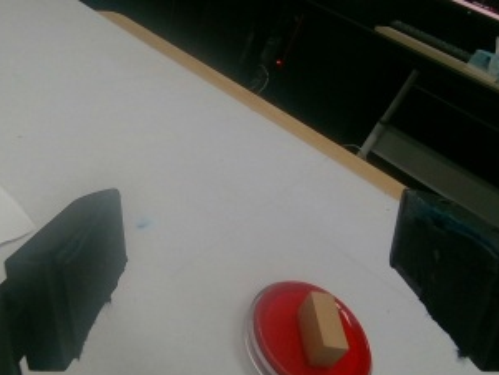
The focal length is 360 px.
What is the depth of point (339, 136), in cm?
186.5
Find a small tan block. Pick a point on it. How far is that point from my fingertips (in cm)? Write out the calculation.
Where the fingertips would meet: at (258, 219), depth ≈ 11.2 cm
Small tan block: at (324, 340), depth ≈ 18.6 cm
Forward = object depth − fingertip depth = 18.6 − 11.2 = 7.4 cm
Right of the fingertips ≈ 4.0 cm
Down from the fingertips ≈ 6.7 cm
Straight-line distance = √(forward² + right² + down²) = √(7.4² + 4.0² + 6.7²) = 10.8 cm
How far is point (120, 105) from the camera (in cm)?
38.4
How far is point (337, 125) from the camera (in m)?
1.852
